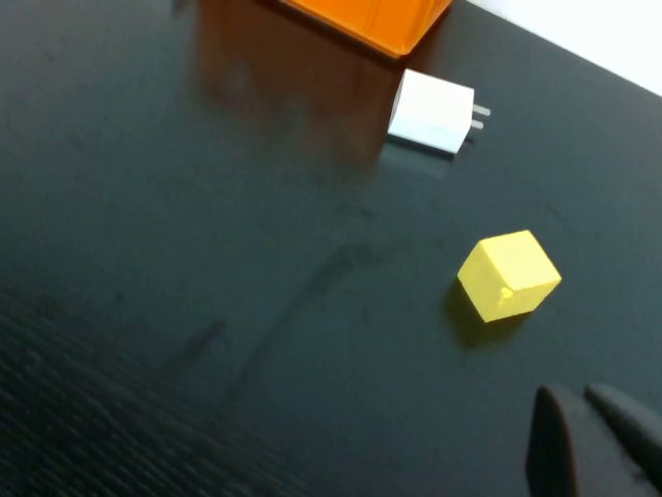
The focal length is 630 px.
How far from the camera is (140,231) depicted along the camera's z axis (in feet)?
1.161

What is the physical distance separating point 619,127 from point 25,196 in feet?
1.478

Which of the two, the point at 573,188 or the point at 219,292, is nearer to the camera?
the point at 219,292

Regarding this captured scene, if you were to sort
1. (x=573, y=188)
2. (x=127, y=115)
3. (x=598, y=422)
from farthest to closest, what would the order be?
(x=573, y=188) > (x=127, y=115) > (x=598, y=422)

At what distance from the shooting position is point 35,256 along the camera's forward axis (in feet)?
1.082

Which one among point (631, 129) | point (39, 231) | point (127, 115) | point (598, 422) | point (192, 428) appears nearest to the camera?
point (598, 422)

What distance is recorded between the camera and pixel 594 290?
1.340ft

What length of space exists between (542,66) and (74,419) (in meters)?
0.469

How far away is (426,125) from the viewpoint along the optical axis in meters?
0.441

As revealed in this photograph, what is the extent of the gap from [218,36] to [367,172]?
161 mm

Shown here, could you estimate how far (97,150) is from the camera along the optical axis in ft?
1.252

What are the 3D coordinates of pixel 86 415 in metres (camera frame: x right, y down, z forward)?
(-0.111, 0.070, 0.289)

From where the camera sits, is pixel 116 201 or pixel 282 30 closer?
pixel 116 201

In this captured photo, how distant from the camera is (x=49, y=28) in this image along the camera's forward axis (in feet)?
1.428

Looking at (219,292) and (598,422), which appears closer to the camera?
(598,422)

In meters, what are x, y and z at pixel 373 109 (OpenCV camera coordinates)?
(0.033, -0.113, 0.466)

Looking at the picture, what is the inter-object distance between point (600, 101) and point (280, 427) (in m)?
0.409

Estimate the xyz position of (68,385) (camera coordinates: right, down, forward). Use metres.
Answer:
(-0.121, 0.058, 0.295)

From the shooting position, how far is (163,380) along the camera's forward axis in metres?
0.306

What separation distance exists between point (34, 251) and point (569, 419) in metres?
0.303

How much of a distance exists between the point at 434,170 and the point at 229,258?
0.169m

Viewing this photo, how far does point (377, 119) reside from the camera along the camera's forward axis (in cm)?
46.1

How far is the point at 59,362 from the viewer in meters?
0.300
